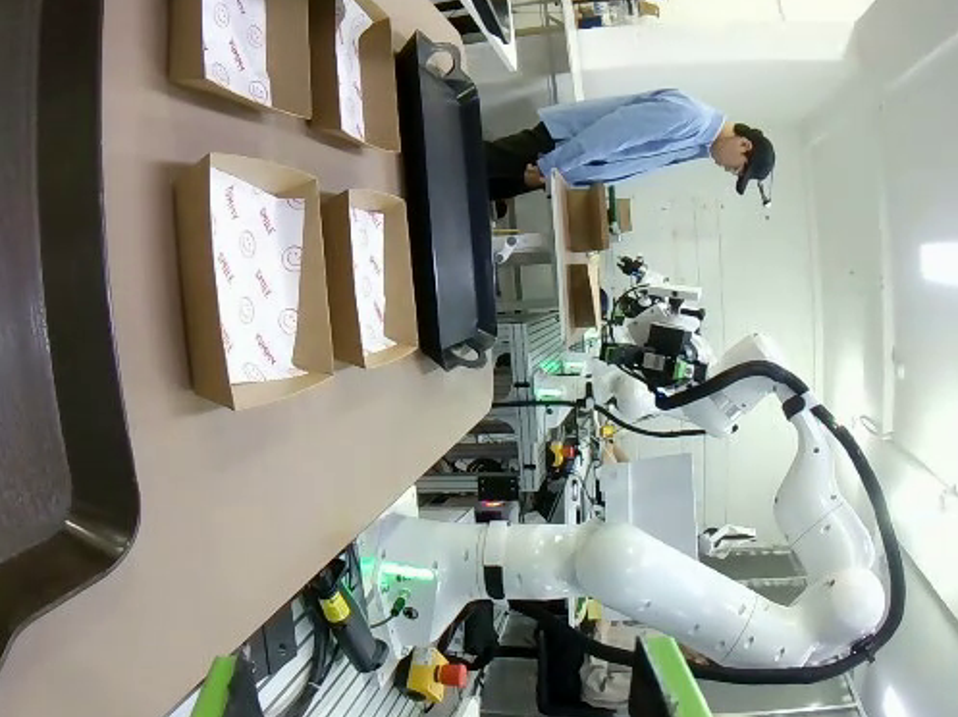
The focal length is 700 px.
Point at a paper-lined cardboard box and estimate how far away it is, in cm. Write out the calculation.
Position in the image: (382, 249)
Endpoints: (362, 188), (377, 365)
Span in pixels = √((377 - 362)² + (365 - 188)²) = 178 px
Actual span ≈ 15.9 cm
Distance = focal length × actual span / span in pixels = 700 × 15.9 / 178 = 62.5 cm
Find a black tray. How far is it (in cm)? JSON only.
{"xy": [0, 496], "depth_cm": 24.4}
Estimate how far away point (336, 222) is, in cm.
53.9
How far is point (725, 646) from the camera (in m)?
0.845
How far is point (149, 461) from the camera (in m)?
0.345
